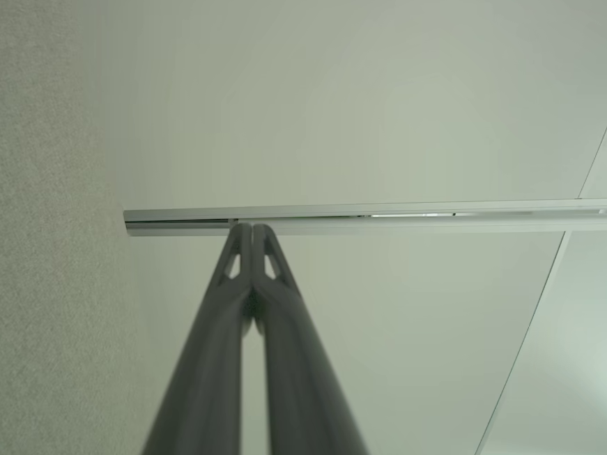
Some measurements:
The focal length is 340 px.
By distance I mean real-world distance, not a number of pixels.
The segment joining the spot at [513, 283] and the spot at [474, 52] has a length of 52.5 cm.
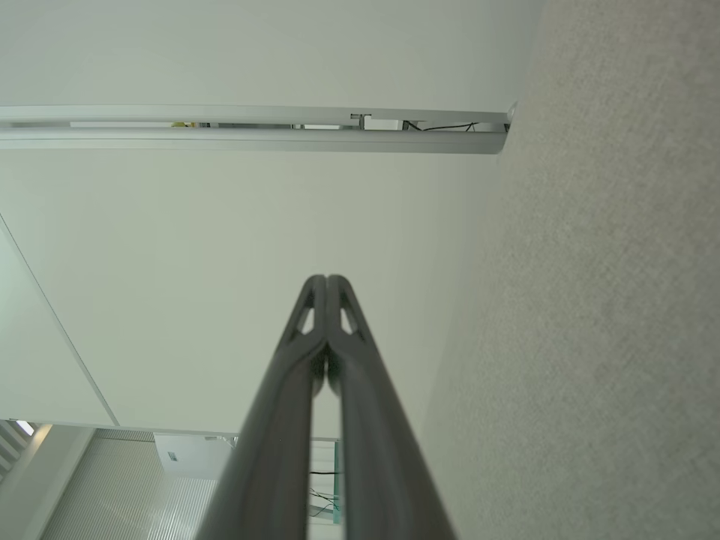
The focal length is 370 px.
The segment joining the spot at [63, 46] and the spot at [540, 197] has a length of 78.9 cm.
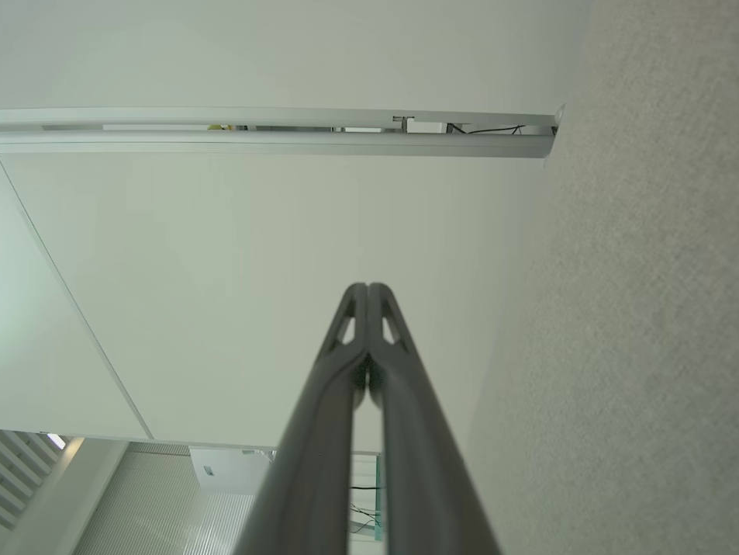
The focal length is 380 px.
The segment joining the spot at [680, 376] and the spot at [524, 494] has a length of 25.5 cm.
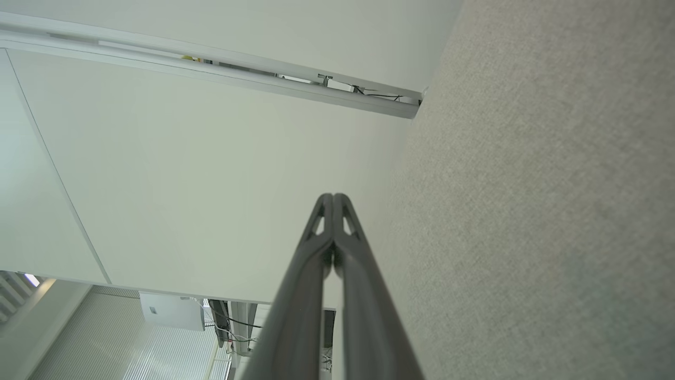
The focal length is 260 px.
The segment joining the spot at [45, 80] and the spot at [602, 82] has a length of 107.2 cm.
